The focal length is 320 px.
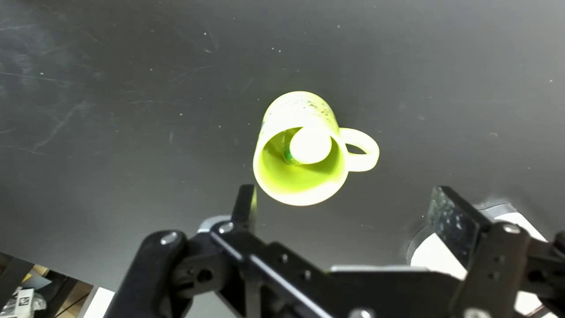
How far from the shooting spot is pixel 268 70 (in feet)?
1.15

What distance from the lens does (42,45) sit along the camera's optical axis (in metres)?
0.34

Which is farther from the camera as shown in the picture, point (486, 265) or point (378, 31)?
point (378, 31)

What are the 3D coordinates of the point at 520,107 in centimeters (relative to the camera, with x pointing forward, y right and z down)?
(36.5, 26.5, -6.0)

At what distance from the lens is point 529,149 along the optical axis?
15.33 inches

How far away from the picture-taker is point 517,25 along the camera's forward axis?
32.4cm

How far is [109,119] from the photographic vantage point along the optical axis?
379 millimetres

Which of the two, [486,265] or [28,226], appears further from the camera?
[28,226]

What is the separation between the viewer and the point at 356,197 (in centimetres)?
42.6

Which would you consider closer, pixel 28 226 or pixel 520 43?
pixel 520 43

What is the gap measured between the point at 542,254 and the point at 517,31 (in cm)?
30.7

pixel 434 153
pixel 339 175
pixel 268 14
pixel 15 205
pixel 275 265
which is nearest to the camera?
pixel 275 265

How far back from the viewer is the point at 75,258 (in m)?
0.49

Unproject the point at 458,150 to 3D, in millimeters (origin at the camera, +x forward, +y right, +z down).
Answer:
(391, 211, -12)

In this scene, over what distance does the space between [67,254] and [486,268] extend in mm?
559

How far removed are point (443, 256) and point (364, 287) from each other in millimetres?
399

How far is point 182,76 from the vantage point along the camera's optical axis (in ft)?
1.16

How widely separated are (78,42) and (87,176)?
16.8 centimetres

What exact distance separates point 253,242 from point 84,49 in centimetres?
34.2

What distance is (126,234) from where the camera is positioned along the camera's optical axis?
0.46 m

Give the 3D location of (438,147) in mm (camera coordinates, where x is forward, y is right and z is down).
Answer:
(389, 186, -16)

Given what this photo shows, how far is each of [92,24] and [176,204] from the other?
229mm

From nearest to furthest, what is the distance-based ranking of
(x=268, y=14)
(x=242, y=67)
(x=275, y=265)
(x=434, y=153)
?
(x=275, y=265) < (x=268, y=14) < (x=242, y=67) < (x=434, y=153)
